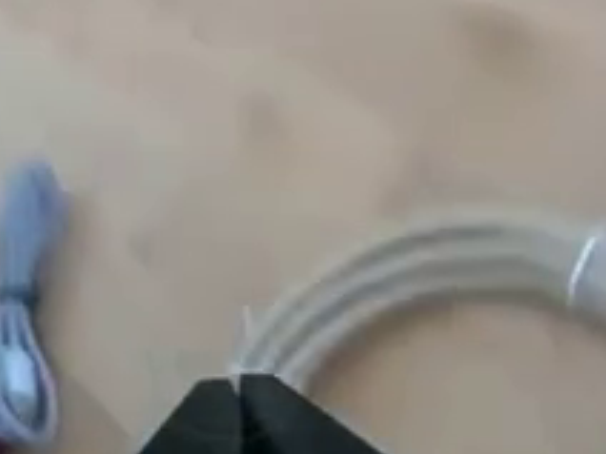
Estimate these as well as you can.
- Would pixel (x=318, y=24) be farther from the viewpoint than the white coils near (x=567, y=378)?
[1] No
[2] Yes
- [2]
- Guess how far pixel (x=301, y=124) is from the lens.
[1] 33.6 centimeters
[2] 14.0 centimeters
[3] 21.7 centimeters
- [1]
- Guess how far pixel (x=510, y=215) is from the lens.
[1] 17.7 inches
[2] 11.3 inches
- [2]
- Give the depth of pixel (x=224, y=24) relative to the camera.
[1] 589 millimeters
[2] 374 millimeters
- [2]
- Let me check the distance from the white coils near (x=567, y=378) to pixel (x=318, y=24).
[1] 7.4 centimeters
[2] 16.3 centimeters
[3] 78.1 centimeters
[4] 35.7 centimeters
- [2]
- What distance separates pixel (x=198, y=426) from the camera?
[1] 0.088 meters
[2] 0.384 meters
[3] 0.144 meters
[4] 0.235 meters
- [1]
